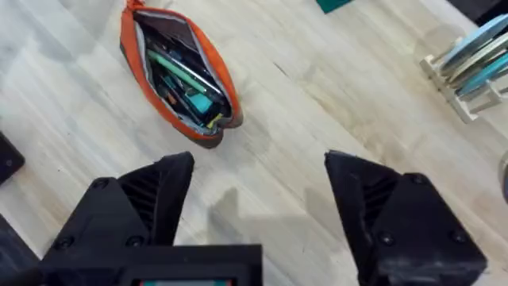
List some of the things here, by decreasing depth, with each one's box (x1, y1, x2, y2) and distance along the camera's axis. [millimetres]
- green pen: [148, 49, 207, 94], 427 mm
- orange pencil case: [121, 0, 243, 148], 424 mm
- black plastic object: [0, 132, 25, 184], 417 mm
- beige plate: [448, 33, 508, 87], 403 mm
- blue plate: [441, 14, 508, 74], 394 mm
- blue plate: [457, 53, 508, 96], 391 mm

